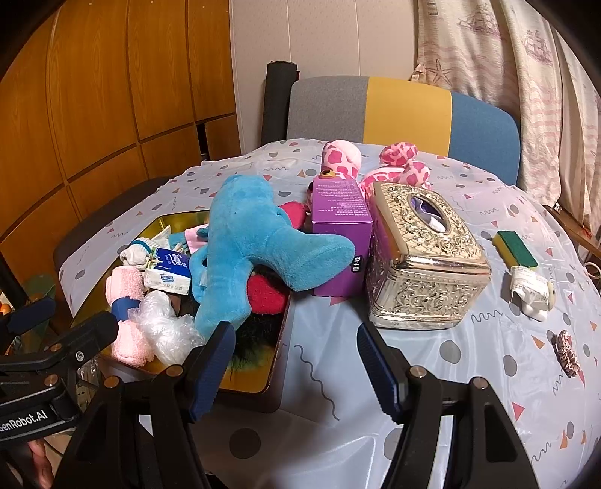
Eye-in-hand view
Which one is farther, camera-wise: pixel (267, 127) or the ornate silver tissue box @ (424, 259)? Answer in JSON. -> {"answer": "pixel (267, 127)"}
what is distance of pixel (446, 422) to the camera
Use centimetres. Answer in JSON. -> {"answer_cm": 14.4}
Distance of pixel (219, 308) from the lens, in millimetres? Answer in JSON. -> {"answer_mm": 199}
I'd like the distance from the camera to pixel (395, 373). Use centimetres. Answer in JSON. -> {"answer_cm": 7.1}
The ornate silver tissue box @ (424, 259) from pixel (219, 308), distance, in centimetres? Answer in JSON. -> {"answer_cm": 18.5}
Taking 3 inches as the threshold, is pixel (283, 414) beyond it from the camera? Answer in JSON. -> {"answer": true}
